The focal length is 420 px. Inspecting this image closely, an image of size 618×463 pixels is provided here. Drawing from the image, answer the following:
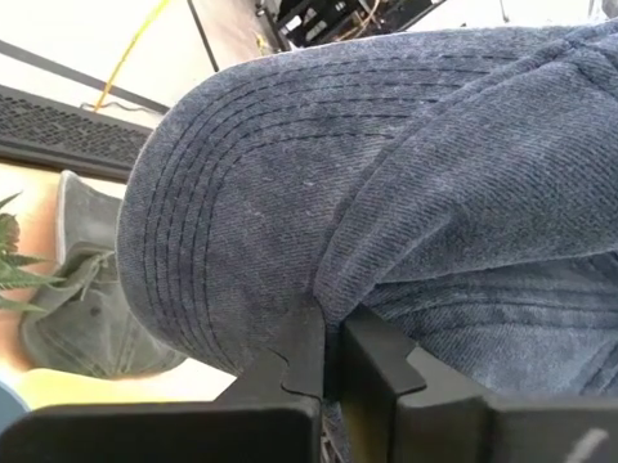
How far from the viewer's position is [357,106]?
104 mm

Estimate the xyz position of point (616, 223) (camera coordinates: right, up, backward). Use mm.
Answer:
(65, 2, -92)

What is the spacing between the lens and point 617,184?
0.09 metres

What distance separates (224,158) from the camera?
0.363ft

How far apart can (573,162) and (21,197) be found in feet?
1.51

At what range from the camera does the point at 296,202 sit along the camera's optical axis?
0.10m

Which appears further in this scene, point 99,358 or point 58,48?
point 58,48

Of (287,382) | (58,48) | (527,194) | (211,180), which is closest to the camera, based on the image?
(287,382)

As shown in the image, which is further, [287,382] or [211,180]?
[211,180]

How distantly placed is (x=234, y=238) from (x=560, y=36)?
9.0cm

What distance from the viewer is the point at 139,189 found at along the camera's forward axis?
4.55 inches

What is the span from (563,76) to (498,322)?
5.7cm

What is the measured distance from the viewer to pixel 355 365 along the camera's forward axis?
7.8 centimetres

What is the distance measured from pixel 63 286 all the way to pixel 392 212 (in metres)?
0.35

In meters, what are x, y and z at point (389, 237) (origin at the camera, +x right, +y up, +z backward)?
(0.017, -0.001, -0.090)

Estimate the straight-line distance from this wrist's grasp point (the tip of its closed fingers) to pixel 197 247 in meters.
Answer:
0.04

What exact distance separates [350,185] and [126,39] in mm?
2755

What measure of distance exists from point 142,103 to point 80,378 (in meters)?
2.15

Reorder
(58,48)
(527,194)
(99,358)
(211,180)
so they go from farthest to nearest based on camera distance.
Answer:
(58,48), (99,358), (211,180), (527,194)

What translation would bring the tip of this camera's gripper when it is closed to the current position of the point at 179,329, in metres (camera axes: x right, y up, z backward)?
(-0.042, -0.009, -0.011)

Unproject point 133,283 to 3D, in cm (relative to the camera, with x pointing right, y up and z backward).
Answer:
(-5.2, -1.5, -12.0)

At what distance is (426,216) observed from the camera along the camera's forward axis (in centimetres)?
8.9

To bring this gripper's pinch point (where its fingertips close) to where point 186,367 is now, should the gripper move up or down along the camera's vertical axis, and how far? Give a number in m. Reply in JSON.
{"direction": "down", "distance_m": 0.136}

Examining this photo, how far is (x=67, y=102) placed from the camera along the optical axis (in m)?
1.76

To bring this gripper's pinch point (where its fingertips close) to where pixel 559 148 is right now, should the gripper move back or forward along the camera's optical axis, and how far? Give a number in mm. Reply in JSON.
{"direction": "back", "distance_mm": 20}

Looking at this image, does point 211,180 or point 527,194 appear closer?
point 527,194

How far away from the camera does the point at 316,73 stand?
0.11 m
